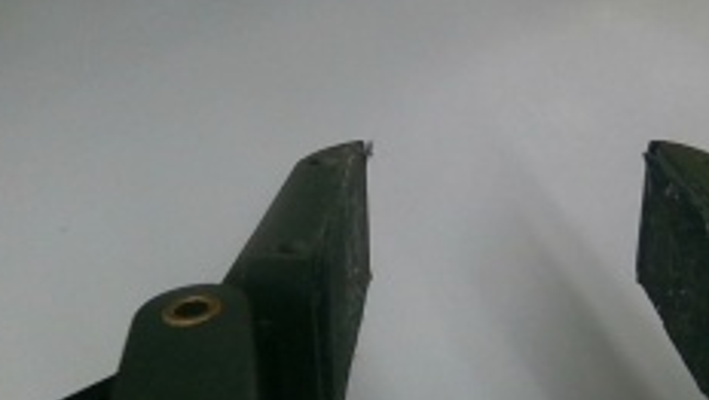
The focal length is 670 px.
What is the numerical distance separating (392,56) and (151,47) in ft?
0.278

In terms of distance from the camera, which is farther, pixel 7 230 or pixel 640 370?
pixel 7 230

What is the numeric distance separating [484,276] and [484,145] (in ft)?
0.118

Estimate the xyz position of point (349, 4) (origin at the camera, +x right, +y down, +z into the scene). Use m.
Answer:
(-0.001, -0.061, 0.207)

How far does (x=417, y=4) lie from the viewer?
0.650 ft

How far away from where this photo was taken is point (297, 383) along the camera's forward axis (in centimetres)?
7.7

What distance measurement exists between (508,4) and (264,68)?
0.247 feet

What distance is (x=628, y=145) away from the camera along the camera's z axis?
15.1 cm

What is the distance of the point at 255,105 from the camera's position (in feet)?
0.647

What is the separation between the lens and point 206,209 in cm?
18.3

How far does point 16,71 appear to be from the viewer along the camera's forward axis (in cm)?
24.0

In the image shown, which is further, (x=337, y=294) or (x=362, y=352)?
(x=362, y=352)

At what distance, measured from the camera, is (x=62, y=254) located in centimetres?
19.1

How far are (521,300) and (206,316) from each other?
87 mm

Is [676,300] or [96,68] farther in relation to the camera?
[96,68]

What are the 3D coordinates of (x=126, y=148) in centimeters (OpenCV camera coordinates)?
(-6.5, -1.5, 20.4)

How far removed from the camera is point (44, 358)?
0.573 feet

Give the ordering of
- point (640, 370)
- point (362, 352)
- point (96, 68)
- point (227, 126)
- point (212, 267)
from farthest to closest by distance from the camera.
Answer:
point (96, 68) > point (227, 126) > point (212, 267) > point (362, 352) > point (640, 370)

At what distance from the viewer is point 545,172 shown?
15.5 centimetres

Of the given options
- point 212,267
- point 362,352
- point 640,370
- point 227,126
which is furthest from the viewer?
point 227,126

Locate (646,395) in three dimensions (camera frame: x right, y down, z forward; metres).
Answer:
(0.056, 0.038, 0.123)

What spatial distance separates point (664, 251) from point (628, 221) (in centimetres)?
5.5

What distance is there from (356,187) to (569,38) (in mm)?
104
